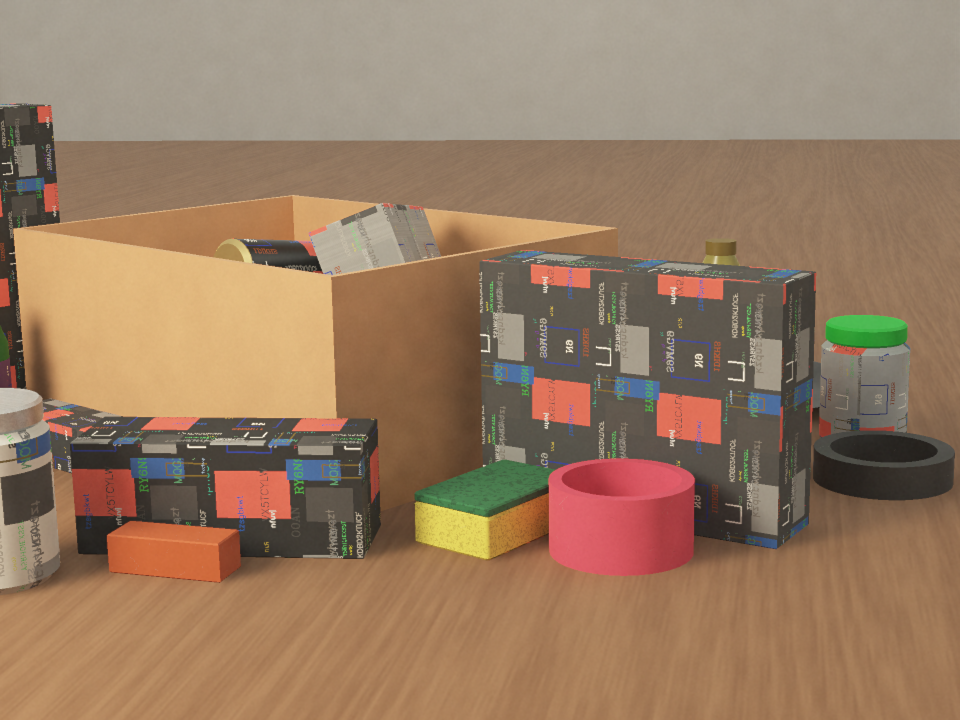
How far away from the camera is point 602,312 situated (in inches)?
40.63

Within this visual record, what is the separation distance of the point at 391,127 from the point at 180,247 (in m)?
3.00

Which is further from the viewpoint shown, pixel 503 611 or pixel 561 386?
pixel 561 386

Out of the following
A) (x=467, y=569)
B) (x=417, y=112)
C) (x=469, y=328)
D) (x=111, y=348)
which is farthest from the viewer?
(x=417, y=112)

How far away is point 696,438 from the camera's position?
101.3 cm

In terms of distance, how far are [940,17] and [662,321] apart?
330.9cm

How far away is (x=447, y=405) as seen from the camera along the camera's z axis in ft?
3.69

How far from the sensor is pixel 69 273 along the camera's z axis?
1.25 meters

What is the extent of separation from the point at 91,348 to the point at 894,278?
1127 mm

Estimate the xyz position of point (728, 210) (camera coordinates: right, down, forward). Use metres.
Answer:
(0.429, -0.258, 2.703)

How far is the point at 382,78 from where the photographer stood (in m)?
4.34

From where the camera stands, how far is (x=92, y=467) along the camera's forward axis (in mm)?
998

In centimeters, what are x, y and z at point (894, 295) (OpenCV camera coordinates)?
(49.7, -7.7, 187.5)

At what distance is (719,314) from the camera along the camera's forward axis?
3.239 ft

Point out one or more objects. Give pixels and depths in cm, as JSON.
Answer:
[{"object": "sponge", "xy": [485, 510], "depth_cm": 97.8}, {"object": "jar", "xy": [864, 375], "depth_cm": 119.6}]

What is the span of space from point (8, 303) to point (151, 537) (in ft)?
1.39

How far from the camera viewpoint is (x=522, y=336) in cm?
106.9

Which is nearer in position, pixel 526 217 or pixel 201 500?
pixel 201 500
